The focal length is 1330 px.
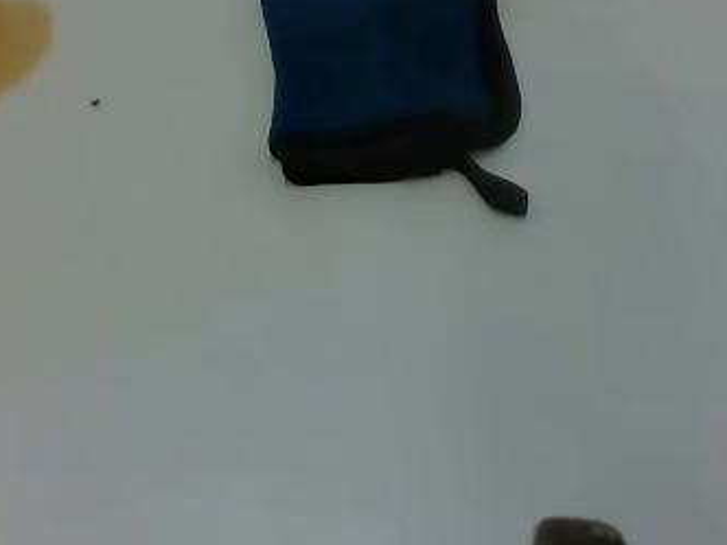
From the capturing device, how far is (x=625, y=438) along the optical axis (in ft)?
1.648

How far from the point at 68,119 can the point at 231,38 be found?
83 millimetres

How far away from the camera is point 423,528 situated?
48.7 centimetres

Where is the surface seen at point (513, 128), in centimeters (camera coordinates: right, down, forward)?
(6.5, -6.2, 57.4)

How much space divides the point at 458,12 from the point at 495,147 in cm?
7.0

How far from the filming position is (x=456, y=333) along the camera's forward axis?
1.729 feet

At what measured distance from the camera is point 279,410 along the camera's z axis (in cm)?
51.3

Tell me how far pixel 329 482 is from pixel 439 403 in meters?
0.052

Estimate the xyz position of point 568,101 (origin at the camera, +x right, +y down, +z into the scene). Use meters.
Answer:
(0.090, -0.075, 0.585)

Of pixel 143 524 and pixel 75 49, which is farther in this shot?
pixel 75 49

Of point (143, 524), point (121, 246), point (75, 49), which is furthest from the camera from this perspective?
point (75, 49)

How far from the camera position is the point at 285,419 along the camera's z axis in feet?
1.675

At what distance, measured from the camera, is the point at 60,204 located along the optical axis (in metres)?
0.565

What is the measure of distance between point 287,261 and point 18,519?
0.146m

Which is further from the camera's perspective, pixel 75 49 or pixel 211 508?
pixel 75 49

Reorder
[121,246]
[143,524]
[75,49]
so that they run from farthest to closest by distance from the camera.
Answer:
1. [75,49]
2. [121,246]
3. [143,524]

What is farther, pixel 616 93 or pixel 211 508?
pixel 616 93

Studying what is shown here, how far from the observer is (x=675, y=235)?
0.547 metres

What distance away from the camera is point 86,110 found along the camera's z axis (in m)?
0.591

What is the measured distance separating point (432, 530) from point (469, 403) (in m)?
0.053

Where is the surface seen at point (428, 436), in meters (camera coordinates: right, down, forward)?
(0.024, 0.062, 0.505)

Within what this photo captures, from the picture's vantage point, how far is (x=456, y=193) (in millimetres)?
562

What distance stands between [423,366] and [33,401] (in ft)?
0.500
